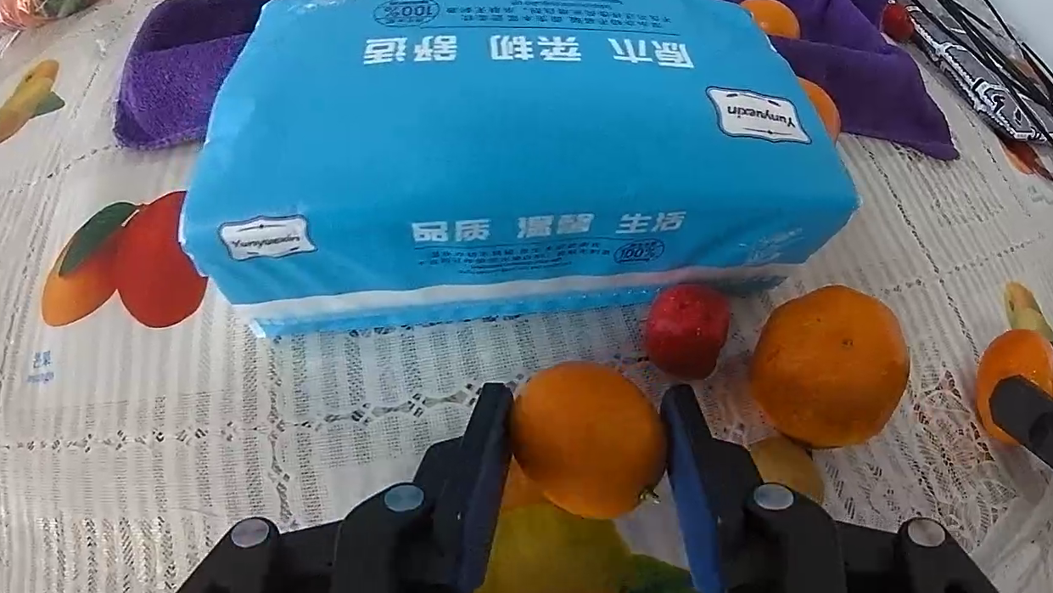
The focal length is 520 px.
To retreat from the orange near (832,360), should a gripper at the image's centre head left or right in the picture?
left
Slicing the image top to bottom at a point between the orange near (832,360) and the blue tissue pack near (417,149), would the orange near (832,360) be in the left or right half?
right
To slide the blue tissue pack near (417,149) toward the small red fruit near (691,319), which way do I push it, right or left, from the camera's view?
right
